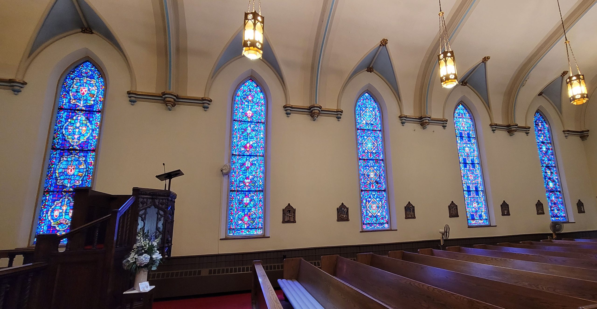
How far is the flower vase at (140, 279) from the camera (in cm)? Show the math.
Endpoints: (142, 268), (138, 291)
Physical span: about 32.7 cm
Span in pixels = sqrt((142 - 138)^2 + (291 - 268)^2) = 23 px
Focal length: about 290 px
Depth = focal length * physical span / span in pixels = 290 * 32.7 / 23 = 412.3 cm
